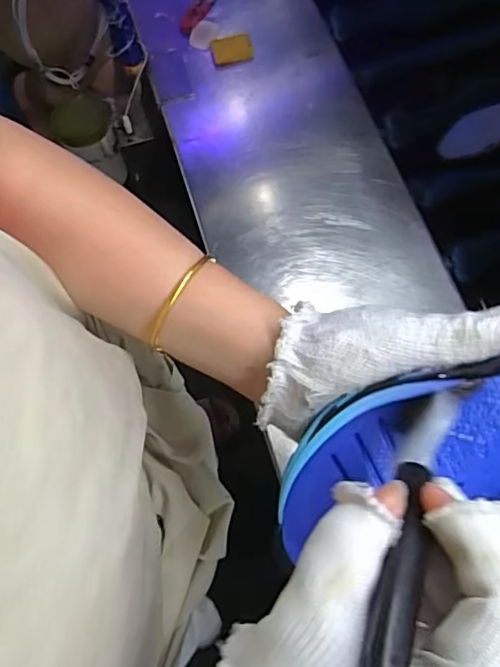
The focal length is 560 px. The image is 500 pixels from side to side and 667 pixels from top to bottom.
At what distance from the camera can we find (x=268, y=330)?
0.29 m

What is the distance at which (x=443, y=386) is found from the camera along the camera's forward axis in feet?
0.83

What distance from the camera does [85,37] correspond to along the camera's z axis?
886mm

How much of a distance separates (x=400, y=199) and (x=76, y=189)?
43.6cm

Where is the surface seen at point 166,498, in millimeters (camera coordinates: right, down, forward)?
(-55, 107, 384)

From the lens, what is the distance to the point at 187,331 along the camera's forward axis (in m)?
0.30

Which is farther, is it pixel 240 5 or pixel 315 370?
pixel 240 5

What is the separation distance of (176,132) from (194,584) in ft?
1.62

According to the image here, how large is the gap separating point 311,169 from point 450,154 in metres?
0.19

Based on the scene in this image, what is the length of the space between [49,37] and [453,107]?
664 millimetres

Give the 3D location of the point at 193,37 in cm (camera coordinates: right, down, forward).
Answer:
(-7.3, -38.5, 69.2)

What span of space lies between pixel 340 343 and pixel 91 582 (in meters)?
0.14

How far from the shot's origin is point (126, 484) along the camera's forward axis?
24.4 centimetres

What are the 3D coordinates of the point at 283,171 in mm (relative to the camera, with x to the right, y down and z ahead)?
(39, -193, 651)

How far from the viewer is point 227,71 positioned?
682 millimetres

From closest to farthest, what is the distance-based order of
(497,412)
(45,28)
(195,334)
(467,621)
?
(467,621)
(497,412)
(195,334)
(45,28)

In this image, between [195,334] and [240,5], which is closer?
[195,334]

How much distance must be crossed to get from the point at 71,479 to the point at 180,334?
0.365 ft

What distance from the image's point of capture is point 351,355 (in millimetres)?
264

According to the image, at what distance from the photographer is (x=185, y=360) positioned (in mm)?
311

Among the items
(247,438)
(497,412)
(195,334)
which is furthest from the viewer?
(247,438)

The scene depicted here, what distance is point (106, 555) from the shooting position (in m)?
0.22

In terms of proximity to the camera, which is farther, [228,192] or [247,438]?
[247,438]
